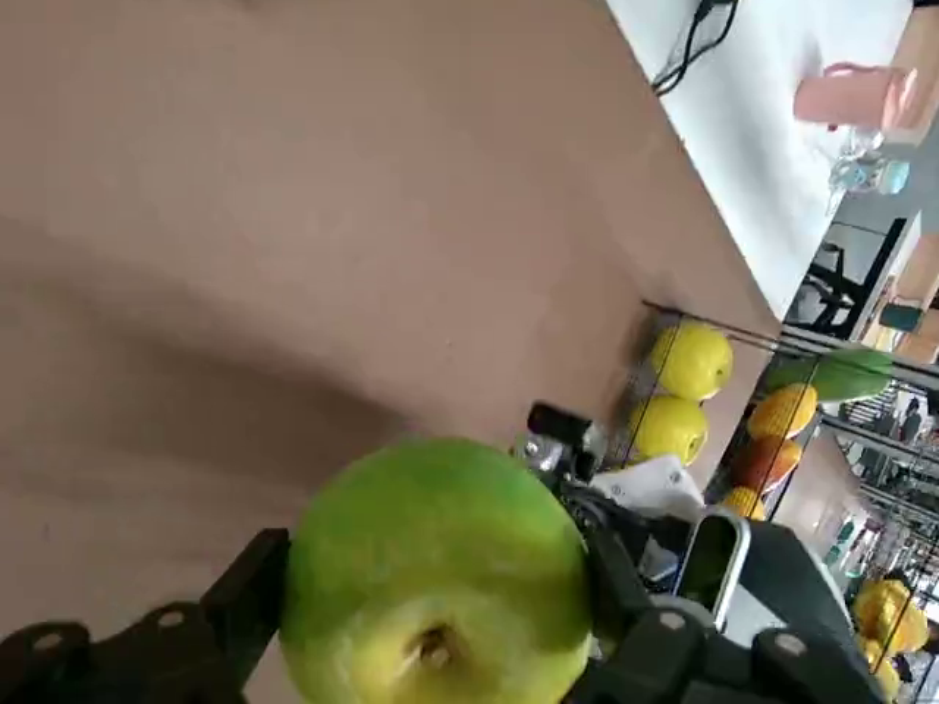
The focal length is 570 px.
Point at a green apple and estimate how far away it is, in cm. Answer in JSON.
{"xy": [437, 571], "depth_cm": 12.3}
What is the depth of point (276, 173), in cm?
41.4
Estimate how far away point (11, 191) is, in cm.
31.8
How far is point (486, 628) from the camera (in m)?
0.124
